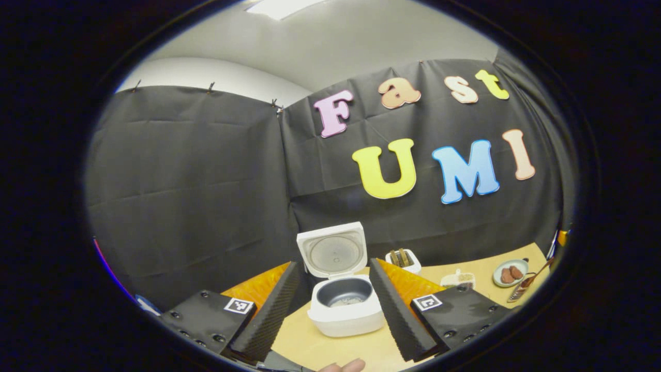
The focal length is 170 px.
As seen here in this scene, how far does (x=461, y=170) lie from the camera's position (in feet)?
2.169

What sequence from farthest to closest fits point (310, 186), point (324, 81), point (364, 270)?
point (324, 81), point (310, 186), point (364, 270)

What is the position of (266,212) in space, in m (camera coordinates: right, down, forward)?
(-0.422, 0.198, 1.009)

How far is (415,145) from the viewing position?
80.0 cm

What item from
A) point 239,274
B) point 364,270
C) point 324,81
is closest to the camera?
point 239,274

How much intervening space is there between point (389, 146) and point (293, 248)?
1000 millimetres

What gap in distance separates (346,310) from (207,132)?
47.69 inches

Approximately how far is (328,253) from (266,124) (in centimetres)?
117.1

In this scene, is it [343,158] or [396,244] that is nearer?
[396,244]

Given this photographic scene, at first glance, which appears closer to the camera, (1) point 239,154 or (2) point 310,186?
(1) point 239,154

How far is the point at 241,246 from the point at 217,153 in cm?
63.2

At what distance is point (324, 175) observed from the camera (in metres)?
1.113

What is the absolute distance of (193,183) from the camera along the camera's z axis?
2.129 ft

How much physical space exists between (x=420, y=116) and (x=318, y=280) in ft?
4.924

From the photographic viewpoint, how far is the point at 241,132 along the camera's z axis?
0.980 m

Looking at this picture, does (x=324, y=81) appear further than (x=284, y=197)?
Yes

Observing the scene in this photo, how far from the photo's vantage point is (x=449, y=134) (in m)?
0.680

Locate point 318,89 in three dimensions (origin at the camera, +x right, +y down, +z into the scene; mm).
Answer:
(-247, -2186, 2783)

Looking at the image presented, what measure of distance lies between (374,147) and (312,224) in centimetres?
72.9

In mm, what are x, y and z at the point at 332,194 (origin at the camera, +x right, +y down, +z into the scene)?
(12, 65, 1079)

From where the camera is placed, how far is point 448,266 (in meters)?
0.633

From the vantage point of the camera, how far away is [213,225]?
0.692 meters

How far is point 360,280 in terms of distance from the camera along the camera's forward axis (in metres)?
0.575
